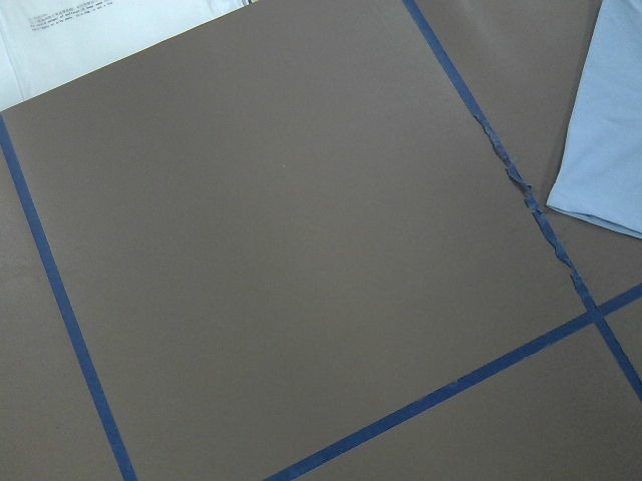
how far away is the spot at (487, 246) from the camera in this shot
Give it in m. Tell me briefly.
The spot at (487, 246) sits 0.407 meters from the camera.

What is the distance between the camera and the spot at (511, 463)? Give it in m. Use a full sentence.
The spot at (511, 463) has a depth from the camera of 0.372 meters.

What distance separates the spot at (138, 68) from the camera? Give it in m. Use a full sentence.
The range from the camera to the spot at (138, 68) is 0.443 meters.

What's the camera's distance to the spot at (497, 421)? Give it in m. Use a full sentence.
The spot at (497, 421) has a depth from the camera of 0.379 meters.

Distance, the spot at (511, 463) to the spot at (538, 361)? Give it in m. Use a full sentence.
In the real scene, the spot at (511, 463) and the spot at (538, 361) are separated by 0.085 meters, point to point.

